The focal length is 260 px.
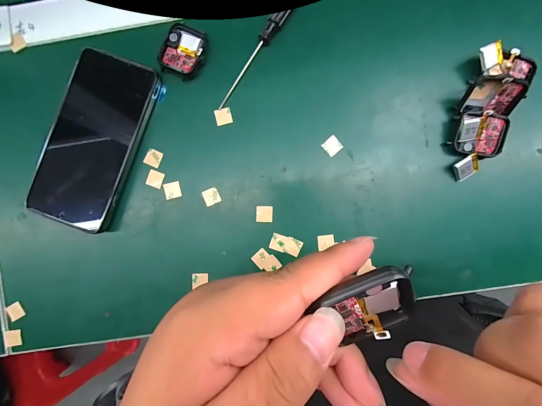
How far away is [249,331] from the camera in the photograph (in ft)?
0.312

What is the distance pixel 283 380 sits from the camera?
3.55 inches

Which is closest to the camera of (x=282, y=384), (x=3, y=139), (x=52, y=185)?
(x=282, y=384)

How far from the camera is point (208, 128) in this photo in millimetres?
251

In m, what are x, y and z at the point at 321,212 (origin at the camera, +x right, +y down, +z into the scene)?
(0.048, 0.009, 0.247)

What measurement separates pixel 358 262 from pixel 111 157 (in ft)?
0.741

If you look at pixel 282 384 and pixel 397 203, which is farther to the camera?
pixel 397 203

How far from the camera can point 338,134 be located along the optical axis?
247 millimetres

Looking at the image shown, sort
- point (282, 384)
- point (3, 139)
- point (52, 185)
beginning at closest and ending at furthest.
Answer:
point (282, 384) → point (52, 185) → point (3, 139)

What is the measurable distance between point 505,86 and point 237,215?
10.06 inches

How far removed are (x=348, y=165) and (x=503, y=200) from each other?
0.146 m

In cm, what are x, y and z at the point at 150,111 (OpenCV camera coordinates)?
(-11.5, -8.7, 24.8)

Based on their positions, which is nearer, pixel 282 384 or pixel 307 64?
pixel 282 384

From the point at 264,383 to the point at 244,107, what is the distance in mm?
222

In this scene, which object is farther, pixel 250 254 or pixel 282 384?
pixel 250 254

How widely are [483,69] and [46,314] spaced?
46.3cm

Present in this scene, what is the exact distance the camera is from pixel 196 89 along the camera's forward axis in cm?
25.0

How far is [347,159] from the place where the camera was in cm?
24.6

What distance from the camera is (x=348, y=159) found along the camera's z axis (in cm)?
24.6

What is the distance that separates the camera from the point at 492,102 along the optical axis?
0.227 metres

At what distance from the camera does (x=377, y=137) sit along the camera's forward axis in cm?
24.5

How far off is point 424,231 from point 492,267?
70mm

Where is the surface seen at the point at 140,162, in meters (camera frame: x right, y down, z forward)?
(-0.126, -0.039, 0.250)
